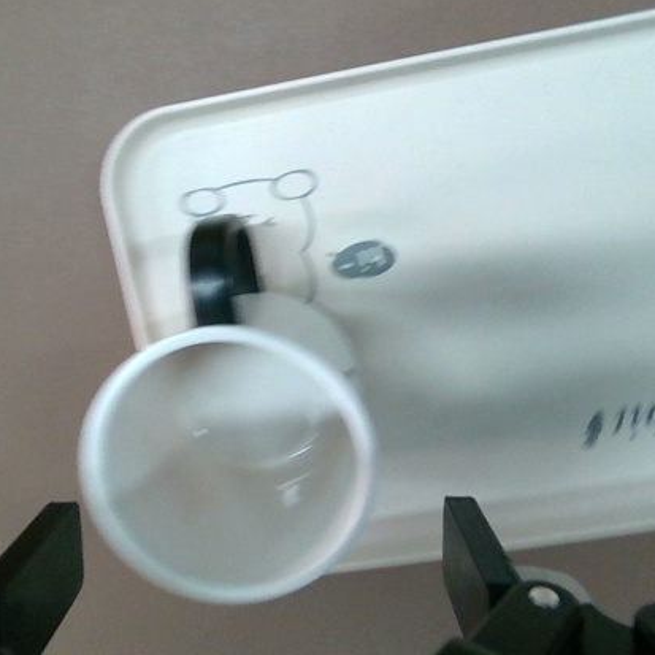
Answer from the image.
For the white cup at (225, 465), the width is 10.1 cm.
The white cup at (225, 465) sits 26.2 cm from the camera.
